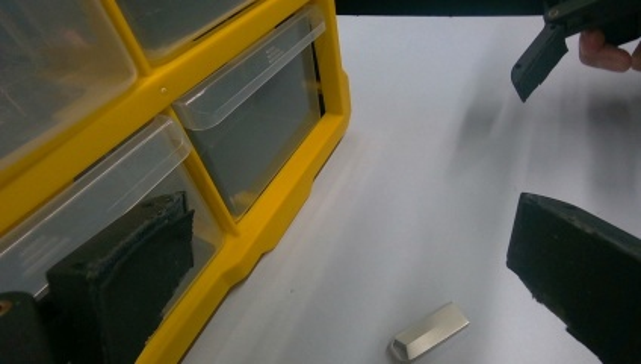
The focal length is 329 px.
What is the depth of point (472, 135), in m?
0.250
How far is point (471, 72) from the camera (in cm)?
31.2
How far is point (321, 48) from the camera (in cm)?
21.9
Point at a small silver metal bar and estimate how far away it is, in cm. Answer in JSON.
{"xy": [430, 339], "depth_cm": 15.4}
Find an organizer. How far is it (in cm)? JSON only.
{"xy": [250, 250], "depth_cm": 17.9}
